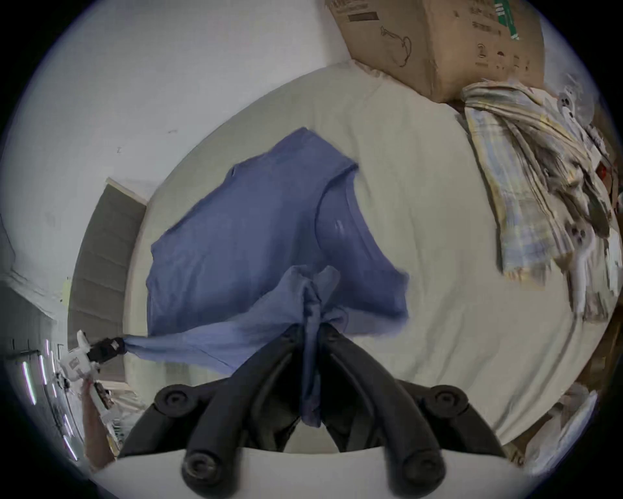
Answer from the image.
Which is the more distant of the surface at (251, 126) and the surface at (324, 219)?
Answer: From the camera's viewpoint, the farther of the surface at (251, 126) and the surface at (324, 219) is the surface at (251, 126).
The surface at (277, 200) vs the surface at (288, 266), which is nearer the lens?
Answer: Between the surface at (277, 200) and the surface at (288, 266), the one that comes first in depth is the surface at (288, 266).
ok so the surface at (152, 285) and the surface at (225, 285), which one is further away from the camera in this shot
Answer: Given the surface at (152, 285) and the surface at (225, 285), the farther one from the lens is the surface at (152, 285).
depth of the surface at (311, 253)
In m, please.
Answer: The surface at (311, 253) appears at a camera distance of 0.252 meters.
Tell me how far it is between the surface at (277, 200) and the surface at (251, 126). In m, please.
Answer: In the real scene, the surface at (277, 200) and the surface at (251, 126) are separated by 0.408 meters, point to point.
